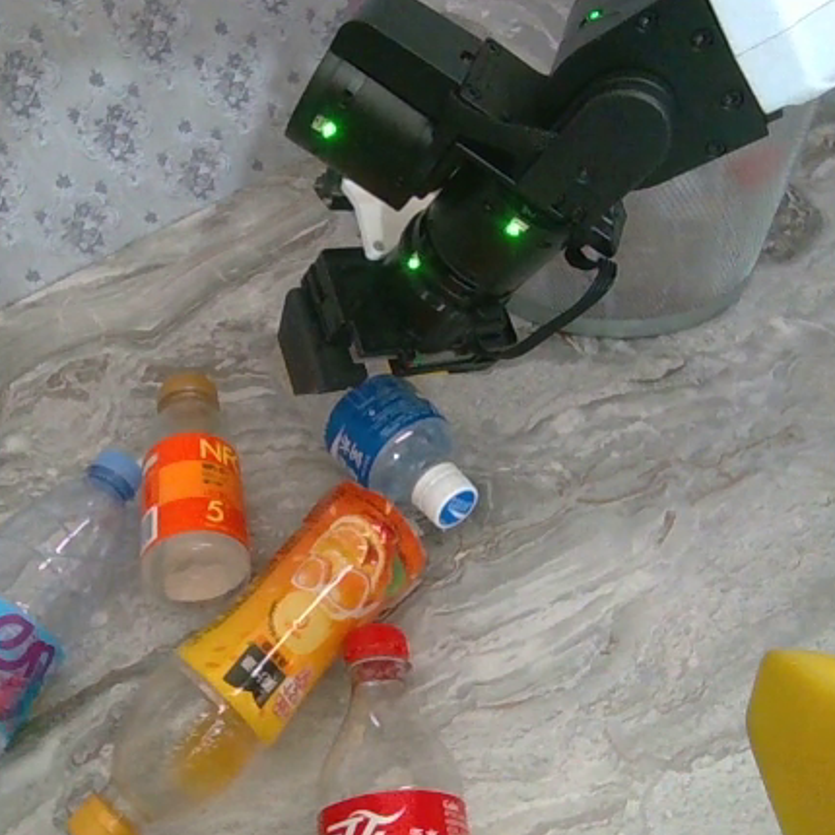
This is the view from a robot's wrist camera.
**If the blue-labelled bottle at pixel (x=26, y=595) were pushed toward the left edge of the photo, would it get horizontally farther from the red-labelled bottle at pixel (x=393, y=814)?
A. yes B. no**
A

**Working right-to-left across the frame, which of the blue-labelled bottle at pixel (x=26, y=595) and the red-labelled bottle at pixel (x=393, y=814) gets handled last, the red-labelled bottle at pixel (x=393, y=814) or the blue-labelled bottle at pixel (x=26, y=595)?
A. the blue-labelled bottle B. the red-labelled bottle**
A

